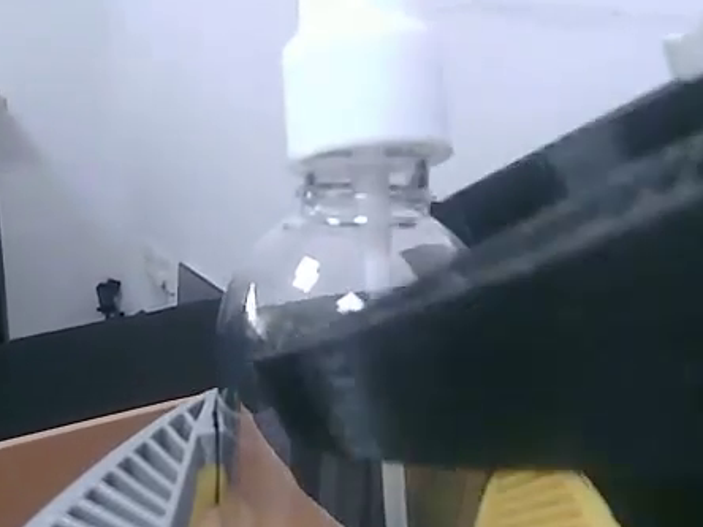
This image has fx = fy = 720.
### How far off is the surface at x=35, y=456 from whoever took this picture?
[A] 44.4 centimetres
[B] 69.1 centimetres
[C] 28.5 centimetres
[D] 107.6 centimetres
C

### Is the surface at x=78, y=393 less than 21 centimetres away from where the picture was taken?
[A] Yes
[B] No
B

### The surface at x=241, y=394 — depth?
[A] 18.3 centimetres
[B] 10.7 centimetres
B

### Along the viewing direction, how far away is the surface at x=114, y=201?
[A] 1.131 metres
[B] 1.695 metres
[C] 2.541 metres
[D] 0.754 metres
B

